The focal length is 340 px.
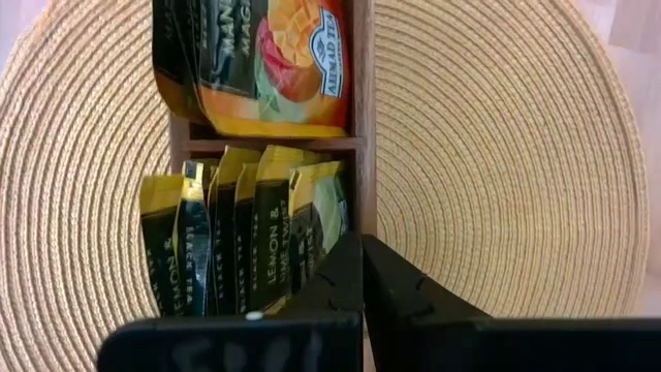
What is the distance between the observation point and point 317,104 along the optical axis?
119 millimetres

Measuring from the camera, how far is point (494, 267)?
0.19 metres

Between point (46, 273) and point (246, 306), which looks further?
point (46, 273)

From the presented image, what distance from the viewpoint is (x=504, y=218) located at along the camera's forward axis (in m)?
0.19

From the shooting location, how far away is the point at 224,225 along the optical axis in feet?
0.32

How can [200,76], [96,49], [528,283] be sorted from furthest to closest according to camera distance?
[528,283] → [96,49] → [200,76]

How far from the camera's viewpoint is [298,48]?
11.3cm

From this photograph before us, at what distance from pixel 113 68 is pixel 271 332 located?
185mm

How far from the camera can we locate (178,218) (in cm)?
9.4

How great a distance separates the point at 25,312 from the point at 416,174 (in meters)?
0.22

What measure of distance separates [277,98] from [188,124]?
0.03 meters

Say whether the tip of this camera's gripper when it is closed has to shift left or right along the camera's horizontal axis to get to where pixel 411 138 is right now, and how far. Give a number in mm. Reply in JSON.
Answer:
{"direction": "right", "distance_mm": 32}

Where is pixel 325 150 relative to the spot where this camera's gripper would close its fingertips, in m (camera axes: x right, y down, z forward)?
(-0.013, -0.033, 0.015)

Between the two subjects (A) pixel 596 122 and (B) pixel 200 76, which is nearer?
(B) pixel 200 76

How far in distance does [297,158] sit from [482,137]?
0.384ft

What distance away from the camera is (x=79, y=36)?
16.5cm

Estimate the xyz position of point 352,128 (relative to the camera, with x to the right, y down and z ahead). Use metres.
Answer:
(0.007, -0.023, 0.130)

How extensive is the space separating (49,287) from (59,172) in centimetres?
6.1

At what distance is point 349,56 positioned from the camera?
130mm

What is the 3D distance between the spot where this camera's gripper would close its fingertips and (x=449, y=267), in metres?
0.10

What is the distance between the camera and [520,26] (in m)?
0.18

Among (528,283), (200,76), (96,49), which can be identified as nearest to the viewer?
(200,76)

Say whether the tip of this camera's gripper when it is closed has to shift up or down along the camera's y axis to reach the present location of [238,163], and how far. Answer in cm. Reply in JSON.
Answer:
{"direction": "up", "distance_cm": 2.7}

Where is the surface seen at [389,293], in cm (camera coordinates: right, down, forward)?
(1.2, 2.2, 6.9)

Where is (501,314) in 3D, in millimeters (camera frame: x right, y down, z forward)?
(96, 72, 191)

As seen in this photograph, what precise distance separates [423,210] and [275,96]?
0.11m
